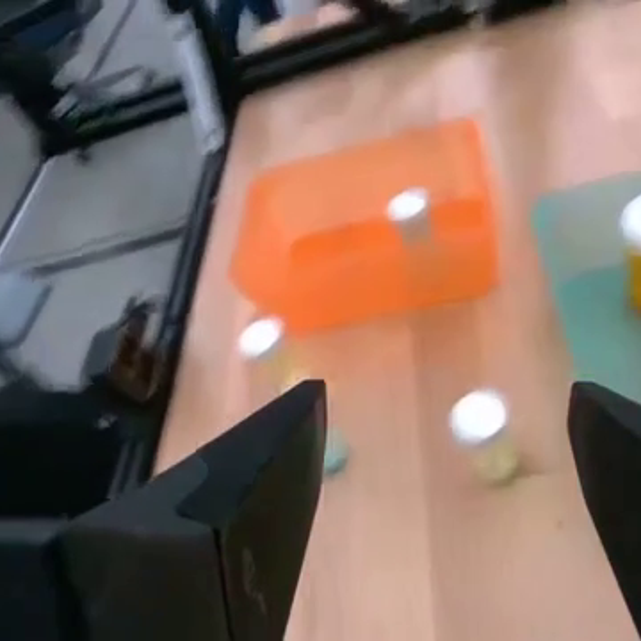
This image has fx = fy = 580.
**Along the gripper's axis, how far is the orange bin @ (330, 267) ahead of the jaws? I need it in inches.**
10.7 in.

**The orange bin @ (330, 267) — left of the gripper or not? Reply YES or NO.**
YES.

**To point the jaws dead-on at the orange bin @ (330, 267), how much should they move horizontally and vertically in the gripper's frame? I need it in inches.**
Left: 2.1 in, then down: 1.7 in.

